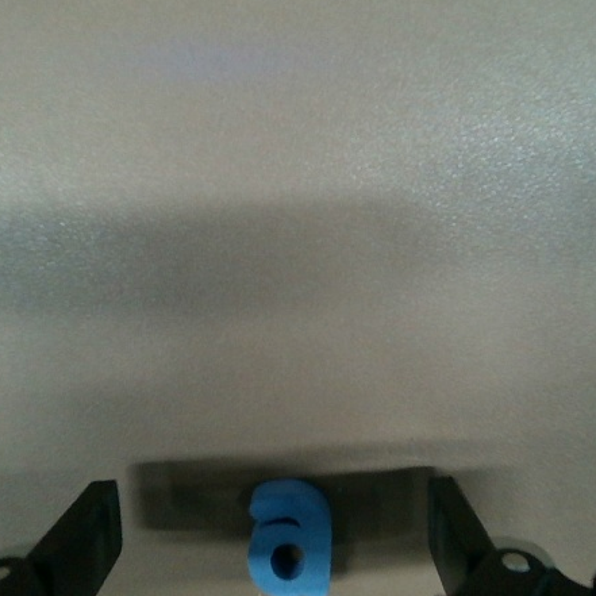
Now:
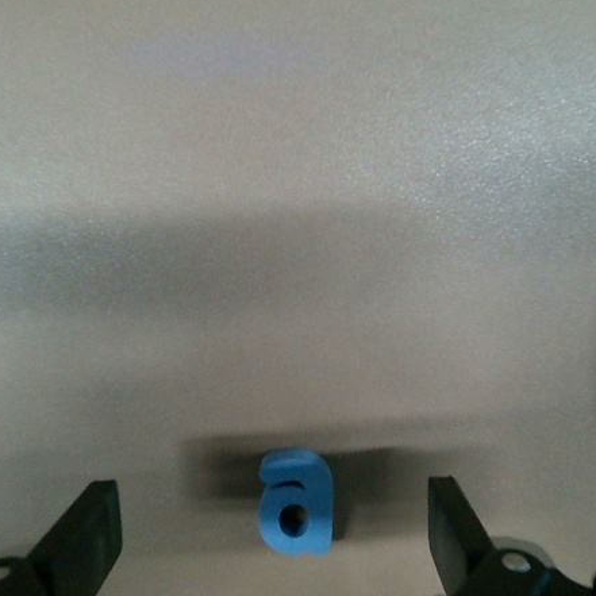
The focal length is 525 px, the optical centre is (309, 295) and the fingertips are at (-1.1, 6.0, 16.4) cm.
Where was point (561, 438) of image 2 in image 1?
[585, 469]
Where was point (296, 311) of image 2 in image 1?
[293, 328]
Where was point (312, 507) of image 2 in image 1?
[308, 547]
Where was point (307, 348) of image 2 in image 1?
[304, 368]
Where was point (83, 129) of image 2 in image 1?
[53, 119]
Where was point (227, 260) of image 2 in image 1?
[216, 269]
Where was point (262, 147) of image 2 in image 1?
[257, 143]
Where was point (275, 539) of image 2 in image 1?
[266, 582]
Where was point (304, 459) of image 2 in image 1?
[300, 493]
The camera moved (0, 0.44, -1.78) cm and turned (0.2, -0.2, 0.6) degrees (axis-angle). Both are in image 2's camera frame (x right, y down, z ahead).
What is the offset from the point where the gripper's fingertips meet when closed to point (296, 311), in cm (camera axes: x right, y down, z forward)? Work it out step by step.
Match in image 1: (293, 328)
Lens distortion: small
Without the rotation = (293, 328) rotated by (-0.2, 0.2, -0.6) degrees = (295, 330)
Parallax in y = 330 - 311 = 19 px
Pixels from centre = 330 - 295 = 35 px
Depth = (focal length · move down - pixels from centre · move ahead) / parallax = (525 · 0.44 - 35 · (-1.78)) / 19 = (231 - (-62.3)) / 19 = 293.3 / 19 = 15.4 cm
Right of the camera = (x - centre x) · depth / focal length = (296 - 309) · 15.4 / 525 = -0.4 cm
Down from the camera = (y - centre y) · depth / focal length = (311 - 295) · 15.4 / 525 = 0.5 cm
Offset = (right, down, depth) - fingertips = (-0.4, 0.5, 15.4) - (-1.1, 6.0, 16.4) = (0.7, -5.5, -1.0) cm
Between the fingers? no
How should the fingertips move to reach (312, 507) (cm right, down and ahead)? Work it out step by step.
Match in image 1: (308, 547)
Lens distortion: small
Without the rotation = (308, 547) rotated by (-0.2, 0.2, -0.6) degrees = (312, 549)
Parallax in y = 549 - 507 = 42 px
Pixels from centre = 549 - 295 = 254 px
Depth = (focal length · move down - pixels from centre · move ahead) / parallax = (525 · 0.44 - 254 · (-1.78)) / 42 = (231 - (-452.12)) / 42 = 683.12 / 42 = 16.3 cm
Right of the camera = (x - centre x) · depth / focal length = (312 - 309) · 16.3 / 525 = 0.1 cm
Down from the camera = (y - centre y) · depth / focal length = (507 - 295) · 16.3 / 525 = 6.6 cm
Offset = (right, down, depth) - fingertips = (0.1, 6.6, 16.3) - (-1.1, 6.0, 16.4) = (1.2, 0.6, -0.1) cm
Between the fingers? yes
